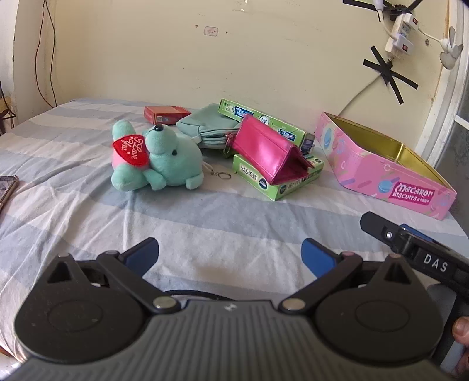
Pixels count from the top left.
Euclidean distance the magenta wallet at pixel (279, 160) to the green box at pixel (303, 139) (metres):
0.110
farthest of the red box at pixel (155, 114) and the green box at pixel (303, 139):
red box
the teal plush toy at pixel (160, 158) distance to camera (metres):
0.217
